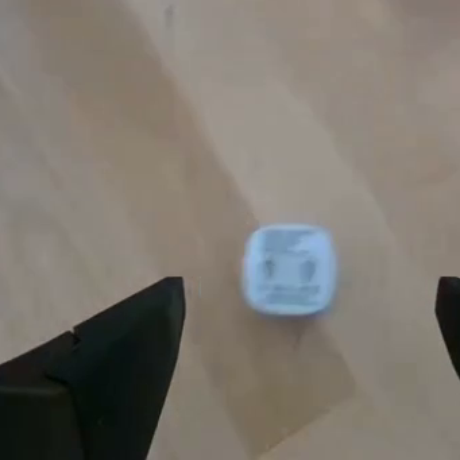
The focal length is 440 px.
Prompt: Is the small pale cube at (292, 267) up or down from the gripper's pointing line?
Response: down

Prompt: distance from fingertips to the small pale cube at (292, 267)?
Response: 0.062 meters

